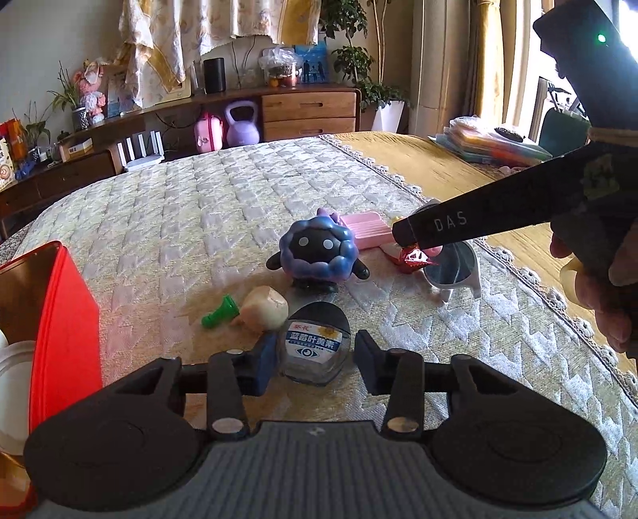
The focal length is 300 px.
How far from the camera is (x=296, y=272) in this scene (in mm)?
182

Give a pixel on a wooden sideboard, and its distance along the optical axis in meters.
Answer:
[307, 107], 1.382 meters

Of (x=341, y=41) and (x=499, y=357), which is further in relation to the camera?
(x=341, y=41)

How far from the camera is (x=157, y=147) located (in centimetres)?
143.7

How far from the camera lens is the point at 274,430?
0.189ft

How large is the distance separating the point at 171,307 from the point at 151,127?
5.524 ft

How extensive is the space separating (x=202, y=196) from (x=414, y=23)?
178.5 centimetres

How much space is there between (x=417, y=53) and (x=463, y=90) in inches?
13.48

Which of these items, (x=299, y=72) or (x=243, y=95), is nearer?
(x=243, y=95)

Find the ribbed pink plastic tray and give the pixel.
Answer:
(367, 229)

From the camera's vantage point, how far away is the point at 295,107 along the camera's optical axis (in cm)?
136.8

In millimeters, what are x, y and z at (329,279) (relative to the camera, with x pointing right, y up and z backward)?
(9, -8, -182)

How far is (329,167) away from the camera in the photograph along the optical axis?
0.383 metres

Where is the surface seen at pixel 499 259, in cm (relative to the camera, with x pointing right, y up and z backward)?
(16.4, 0.6, -22.9)

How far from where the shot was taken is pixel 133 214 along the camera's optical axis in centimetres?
29.9

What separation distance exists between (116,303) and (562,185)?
27.5 centimetres

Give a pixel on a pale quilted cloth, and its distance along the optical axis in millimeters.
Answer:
[199, 223], 278 millimeters

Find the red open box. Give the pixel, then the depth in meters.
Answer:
(64, 331), 0.114 meters

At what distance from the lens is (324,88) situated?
139.0 cm

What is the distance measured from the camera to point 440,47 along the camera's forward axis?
1.214 metres

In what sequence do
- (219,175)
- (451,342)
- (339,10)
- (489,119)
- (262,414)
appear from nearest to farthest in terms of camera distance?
(262,414), (451,342), (219,175), (339,10), (489,119)
